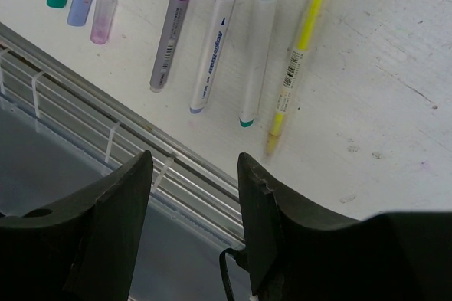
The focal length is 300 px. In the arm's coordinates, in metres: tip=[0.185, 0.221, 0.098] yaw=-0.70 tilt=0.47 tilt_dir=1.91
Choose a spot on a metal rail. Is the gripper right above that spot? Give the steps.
Metal rail: pixel (76, 80)
Going straight down, the gripper lands at: (242, 89)
Gap right in the picture ≈ -0.177 m
Gap up in the picture ≈ -0.043 m, after correcting for the viewing angle (in raw pixels, the point is above the landing spot)
Picture right, in the arm's axes = (cos(yaw), sin(yaw)) = (cos(-0.70), sin(-0.70)) = (0.765, -0.644)
Picture up, in the arm's axes = (-sin(yaw), cos(yaw)) = (0.644, 0.765)
Move = gap right × picture right + gap up × picture up = -0.177 × (0.765, -0.644) + (-0.043) × (0.644, 0.765) = (-0.163, 0.081) m
Target = tip + move = (0.185, 0.221) + (-0.163, 0.081) = (0.022, 0.302) m
Distance to move = √((-0.163)² + 0.081²) = 0.182 m
Lined up (within 0.02 m)? 0.182 ≥ 0.02, so no
